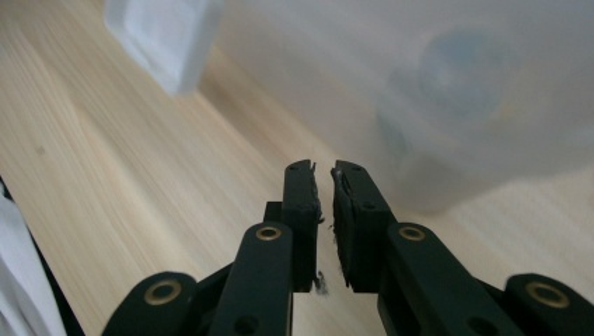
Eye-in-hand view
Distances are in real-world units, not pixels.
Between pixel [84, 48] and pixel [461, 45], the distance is 27.4cm.
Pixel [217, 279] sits 6.7cm from the camera.
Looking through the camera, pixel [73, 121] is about 21.3cm away.
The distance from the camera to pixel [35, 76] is 23.0cm.
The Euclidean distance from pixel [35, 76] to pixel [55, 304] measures 16.9cm.
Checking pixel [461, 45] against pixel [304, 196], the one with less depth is pixel [304, 196].
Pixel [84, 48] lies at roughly 23.5cm from the camera.
